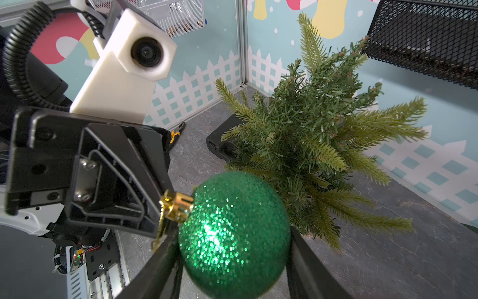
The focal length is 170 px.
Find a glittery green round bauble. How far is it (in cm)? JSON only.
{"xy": [234, 233], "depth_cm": 6.9}
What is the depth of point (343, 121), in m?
0.143
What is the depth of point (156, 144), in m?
0.129
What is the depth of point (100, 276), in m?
0.409
